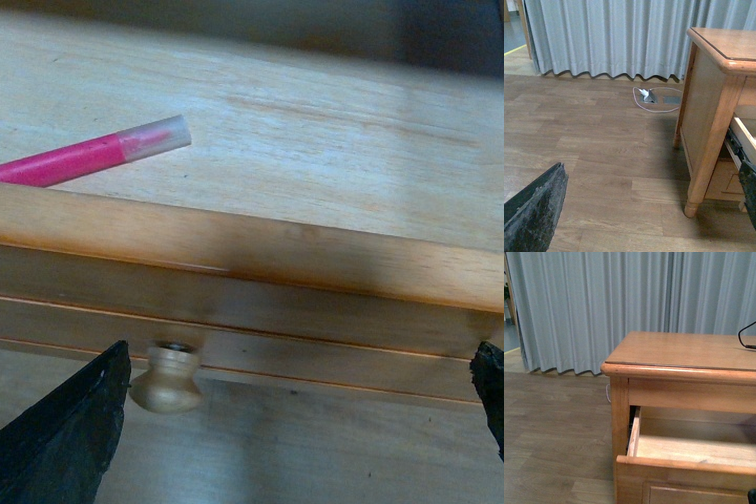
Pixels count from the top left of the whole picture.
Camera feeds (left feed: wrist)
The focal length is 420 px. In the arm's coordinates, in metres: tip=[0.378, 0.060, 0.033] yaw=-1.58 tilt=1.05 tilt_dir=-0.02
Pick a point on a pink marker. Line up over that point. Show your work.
Pink marker: pixel (81, 158)
Where the gripper would land: (294, 351)
Offset right in the picture ≈ -0.090 m
Offset up in the picture ≈ 0.102 m
Picture right, in the arm's axes = (cos(yaw), sin(yaw)) = (cos(-1.58), sin(-1.58)) = (-0.009, -1.000)
Picture up, in the arm's axes = (-sin(yaw), cos(yaw)) = (1.000, -0.009)
Move = offset right * picture right + offset up * picture up = -0.090 * (-0.009, -1.000) + 0.102 * (1.000, -0.009) = (0.103, 0.089) m
New position = tip + move = (0.378, 0.060) + (0.103, 0.089) = (0.481, 0.149) m
Distance to move = sqrt(0.103^2 + 0.089^2) = 0.136 m
Lined up before moving (within 0.02 m)? 0.136 >= 0.02, so no
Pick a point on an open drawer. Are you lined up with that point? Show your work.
Open drawer: pixel (239, 250)
Where the gripper would land: (294, 351)
Offset right in the picture ≈ -0.014 m
Offset up in the picture ≈ 0.007 m
Picture right, in the arm's axes = (cos(yaw), sin(yaw)) = (cos(-1.58), sin(-1.58)) = (-0.009, -1.000)
Picture up, in the arm's axes = (-sin(yaw), cos(yaw)) = (1.000, -0.009)
Move = offset right * picture right + offset up * picture up = -0.014 * (-0.009, -1.000) + 0.007 * (1.000, -0.009) = (0.007, 0.014) m
New position = tip + move = (0.378, 0.060) + (0.007, 0.014) = (0.385, 0.074) m
Distance to move = sqrt(0.007^2 + 0.014^2) = 0.016 m
Lined up (within 0.02 m)? 0.016 < 0.02, so yes
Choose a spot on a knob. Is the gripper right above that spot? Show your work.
Knob: pixel (167, 381)
Where the gripper would land: (294, 351)
Offset right in the picture ≈ -0.033 m
Offset up in the picture ≈ -0.003 m
Picture right, in the arm's axes = (cos(yaw), sin(yaw)) = (cos(-1.58), sin(-1.58)) = (-0.009, -1.000)
Picture up, in the arm's axes = (-sin(yaw), cos(yaw)) = (1.000, -0.009)
Move = offset right * picture right + offset up * picture up = -0.033 * (-0.009, -1.000) + (-0.003) * (1.000, -0.009) = (-0.003, 0.033) m
New position = tip + move = (0.378, 0.060) + (-0.003, 0.033) = (0.375, 0.093) m
Distance to move = sqrt((-0.003)^2 + 0.033^2) = 0.033 m
Lined up (within 0.02 m)? 0.033 >= 0.02, so no
